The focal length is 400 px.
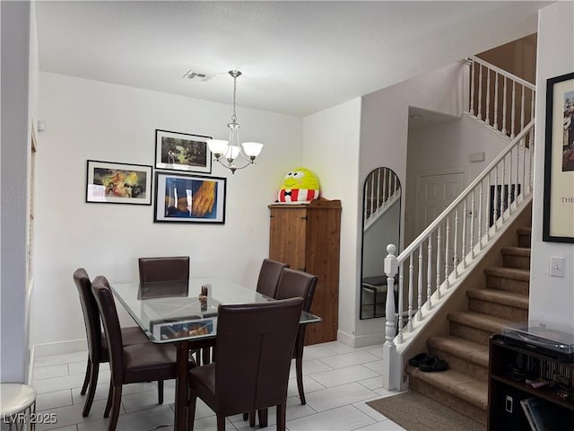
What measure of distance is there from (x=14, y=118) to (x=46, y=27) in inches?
42.9

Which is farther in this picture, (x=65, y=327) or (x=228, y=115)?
(x=228, y=115)

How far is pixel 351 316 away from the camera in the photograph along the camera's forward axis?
4.41 meters

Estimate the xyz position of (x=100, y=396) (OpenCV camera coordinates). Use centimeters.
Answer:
(-140, 136, 300)

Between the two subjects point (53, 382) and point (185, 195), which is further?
point (185, 195)

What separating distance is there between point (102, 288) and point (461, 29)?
2.88 meters

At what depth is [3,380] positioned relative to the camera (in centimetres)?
212

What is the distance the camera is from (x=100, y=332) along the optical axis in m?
2.70

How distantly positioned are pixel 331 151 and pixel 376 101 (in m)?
0.75

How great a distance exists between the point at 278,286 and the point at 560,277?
2.01 m

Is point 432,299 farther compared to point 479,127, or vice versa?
point 479,127

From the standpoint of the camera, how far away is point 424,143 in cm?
592

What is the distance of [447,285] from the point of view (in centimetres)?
358

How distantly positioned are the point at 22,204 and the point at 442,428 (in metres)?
2.91

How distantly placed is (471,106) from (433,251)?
205cm

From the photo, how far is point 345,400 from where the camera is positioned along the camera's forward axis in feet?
10.0

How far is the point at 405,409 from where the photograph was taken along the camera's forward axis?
115 inches

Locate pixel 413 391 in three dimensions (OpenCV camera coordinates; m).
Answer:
(1.02, 1.42, 3.21)

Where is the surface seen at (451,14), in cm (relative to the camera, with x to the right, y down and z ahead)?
(106, -129, 256)

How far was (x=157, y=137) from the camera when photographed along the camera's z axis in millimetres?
4293

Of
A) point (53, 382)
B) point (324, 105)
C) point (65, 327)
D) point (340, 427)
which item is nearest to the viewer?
point (340, 427)

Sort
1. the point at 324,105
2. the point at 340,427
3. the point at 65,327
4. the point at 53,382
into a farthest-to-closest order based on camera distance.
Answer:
the point at 324,105 → the point at 65,327 → the point at 53,382 → the point at 340,427

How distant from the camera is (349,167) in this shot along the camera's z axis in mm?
4469
